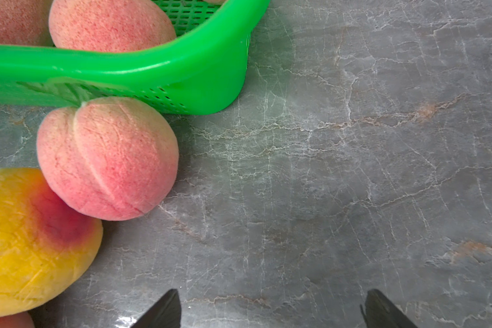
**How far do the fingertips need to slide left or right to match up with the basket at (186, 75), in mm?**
left by 37 mm

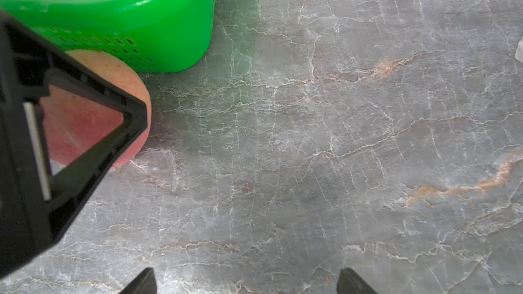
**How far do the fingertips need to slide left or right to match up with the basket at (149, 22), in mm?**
left by 44 mm

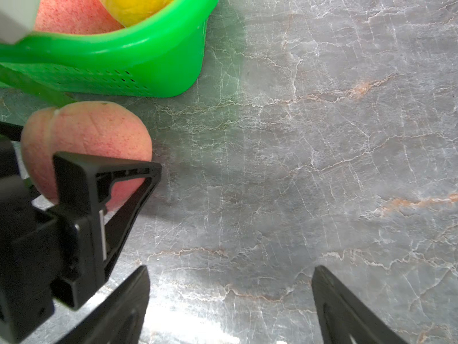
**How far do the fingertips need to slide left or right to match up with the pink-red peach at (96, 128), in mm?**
left by 80 mm

